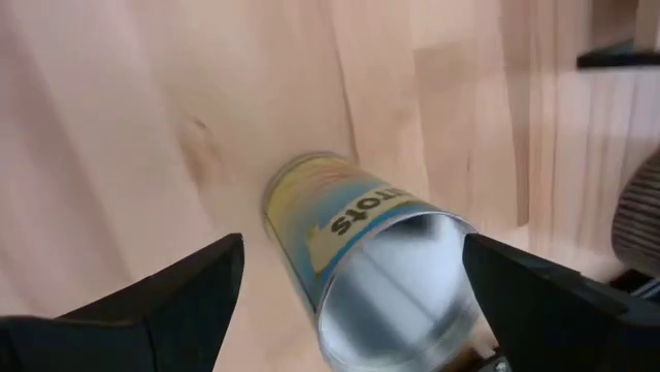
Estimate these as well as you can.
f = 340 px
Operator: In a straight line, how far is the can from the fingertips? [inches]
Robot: 0.3 in
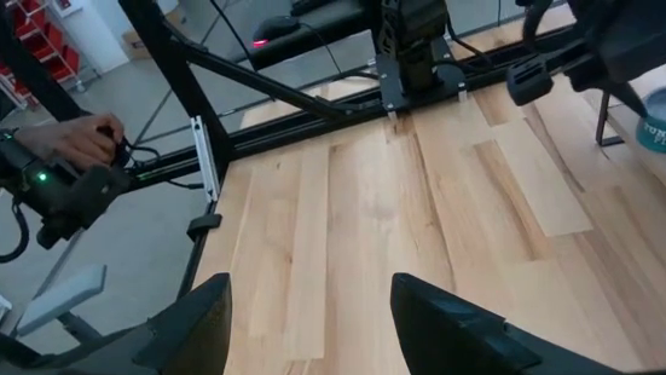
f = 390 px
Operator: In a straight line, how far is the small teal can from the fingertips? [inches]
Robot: 16.6 in
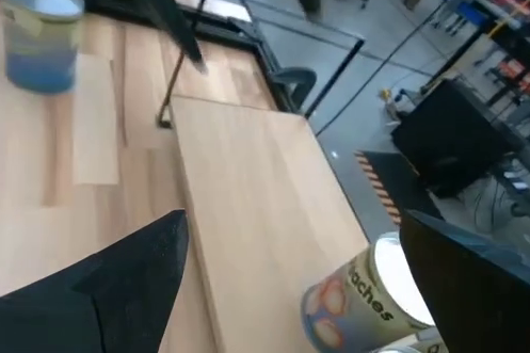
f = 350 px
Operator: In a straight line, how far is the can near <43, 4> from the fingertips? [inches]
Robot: 13.6 in
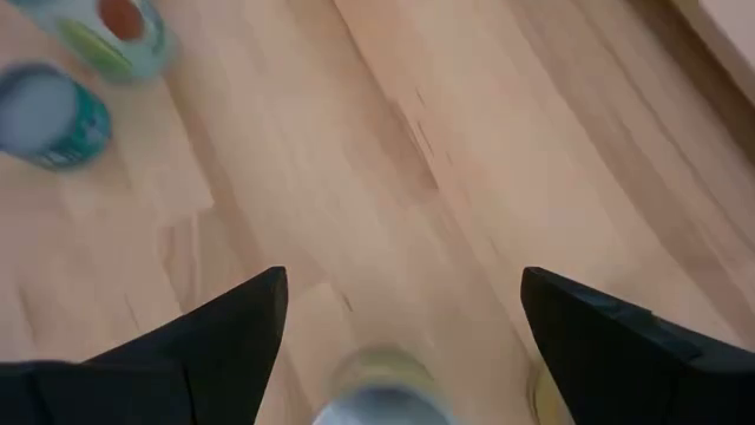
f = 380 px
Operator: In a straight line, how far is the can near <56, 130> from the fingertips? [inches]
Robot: 10.2 in
